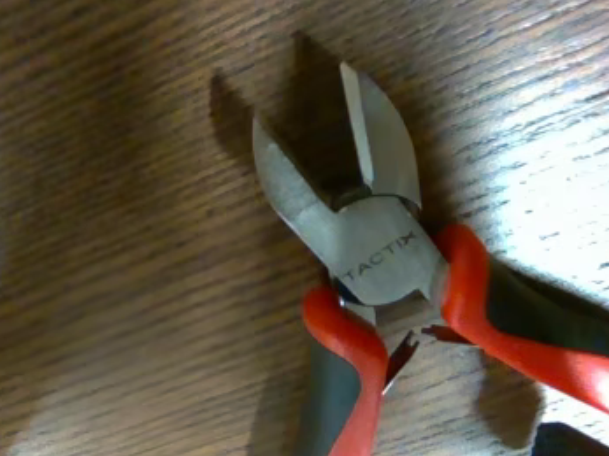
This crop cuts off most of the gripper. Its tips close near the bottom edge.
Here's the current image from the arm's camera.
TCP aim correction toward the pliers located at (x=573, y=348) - right: 4.4 centimeters, up: 2.6 centimeters
